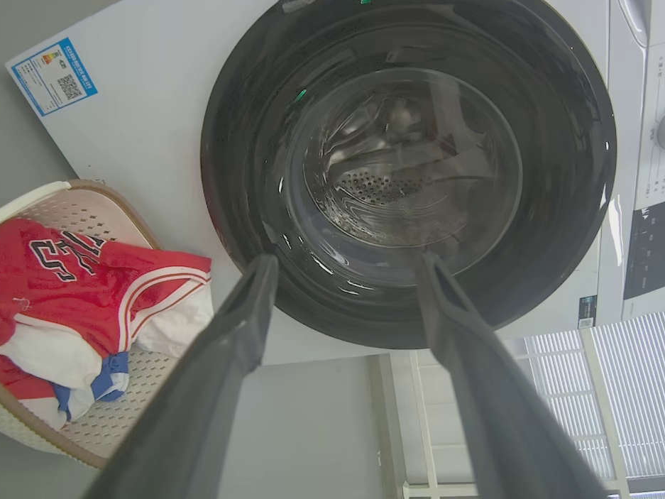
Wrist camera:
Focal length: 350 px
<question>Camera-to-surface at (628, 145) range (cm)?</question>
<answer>roughly 36.5 cm</answer>
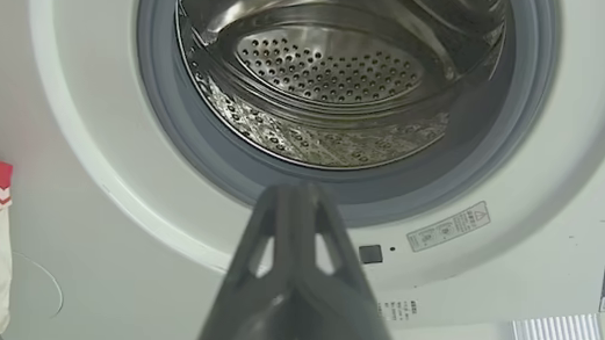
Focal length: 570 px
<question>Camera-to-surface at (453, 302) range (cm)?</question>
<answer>roughly 57.8 cm</answer>
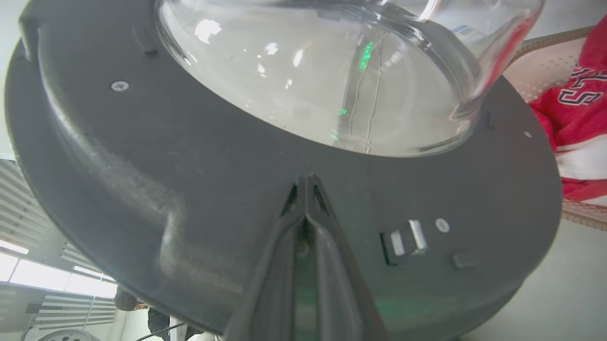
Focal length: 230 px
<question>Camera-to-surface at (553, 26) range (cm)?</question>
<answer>roughly 35.7 cm</answer>
